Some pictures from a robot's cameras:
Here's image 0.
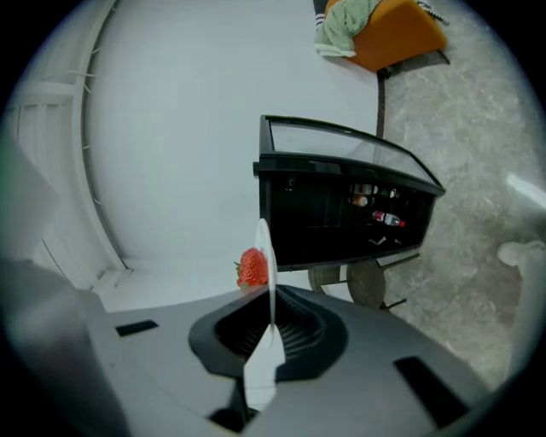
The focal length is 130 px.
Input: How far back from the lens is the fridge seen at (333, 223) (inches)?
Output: 29.8 inches
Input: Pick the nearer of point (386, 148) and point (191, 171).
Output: Point (386, 148)
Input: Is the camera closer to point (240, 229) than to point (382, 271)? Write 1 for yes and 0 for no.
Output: 0
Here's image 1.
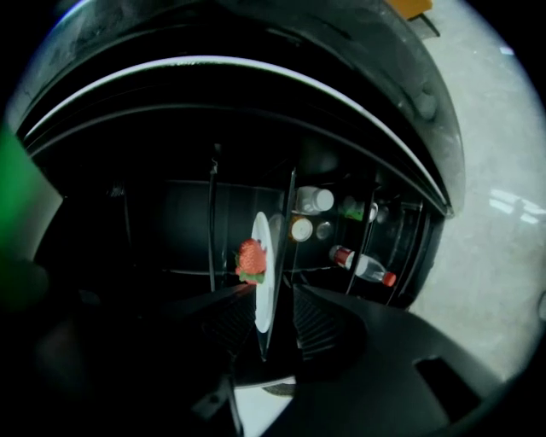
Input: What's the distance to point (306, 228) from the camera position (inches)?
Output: 12.0 inches
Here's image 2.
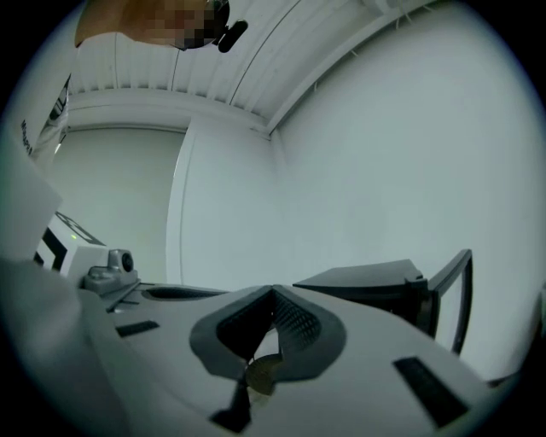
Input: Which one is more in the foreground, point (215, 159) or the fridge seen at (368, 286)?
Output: The fridge seen at (368, 286)
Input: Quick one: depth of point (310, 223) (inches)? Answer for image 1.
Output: 12.3 inches
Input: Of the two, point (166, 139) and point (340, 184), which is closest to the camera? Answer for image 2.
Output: Point (340, 184)
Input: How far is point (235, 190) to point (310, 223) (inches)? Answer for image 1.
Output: 8.5 inches
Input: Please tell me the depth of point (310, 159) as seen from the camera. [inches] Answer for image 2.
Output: 42.6 inches
